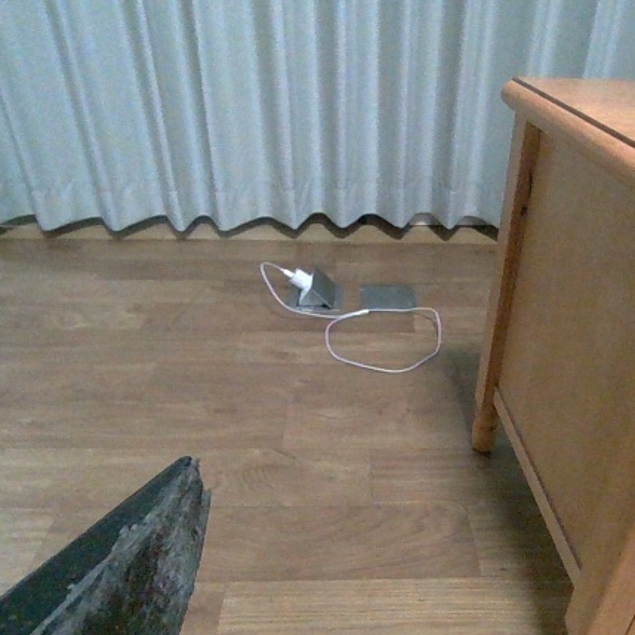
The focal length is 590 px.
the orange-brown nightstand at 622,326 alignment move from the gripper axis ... right by 0.174 meters, then down by 0.133 meters
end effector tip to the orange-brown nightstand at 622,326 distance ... 0.395 meters
